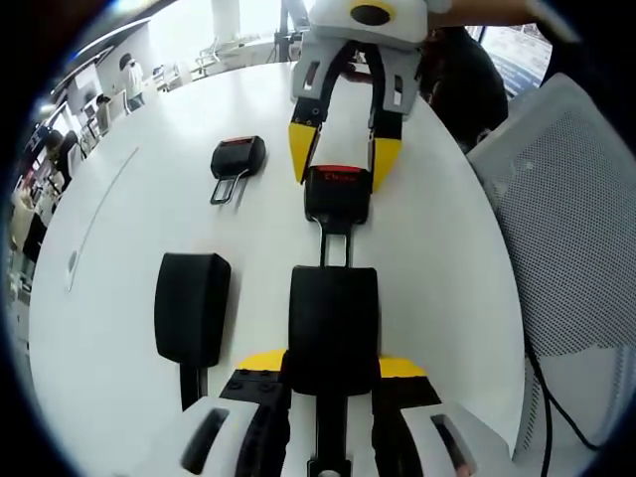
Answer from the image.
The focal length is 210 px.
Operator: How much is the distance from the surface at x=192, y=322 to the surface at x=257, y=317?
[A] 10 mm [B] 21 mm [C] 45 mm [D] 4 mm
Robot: C
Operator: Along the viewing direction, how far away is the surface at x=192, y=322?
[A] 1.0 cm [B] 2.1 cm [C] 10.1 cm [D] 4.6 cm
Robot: C
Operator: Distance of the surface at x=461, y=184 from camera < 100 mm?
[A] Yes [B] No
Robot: B
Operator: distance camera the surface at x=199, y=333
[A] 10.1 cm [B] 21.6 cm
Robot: A
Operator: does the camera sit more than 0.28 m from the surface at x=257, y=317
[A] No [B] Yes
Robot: A
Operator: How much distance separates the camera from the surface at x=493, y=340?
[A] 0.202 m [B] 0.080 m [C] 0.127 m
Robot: C
